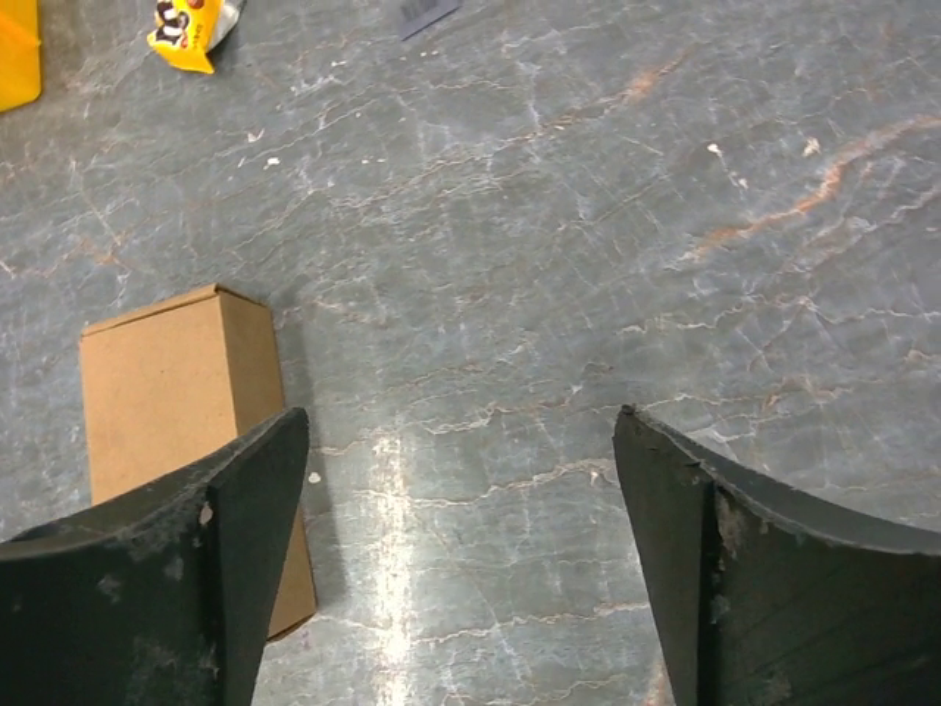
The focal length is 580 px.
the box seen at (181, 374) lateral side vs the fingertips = left
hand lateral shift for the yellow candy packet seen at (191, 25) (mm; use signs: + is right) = -172
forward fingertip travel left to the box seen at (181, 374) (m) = 0.104
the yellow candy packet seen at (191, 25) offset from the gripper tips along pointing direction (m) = 0.318
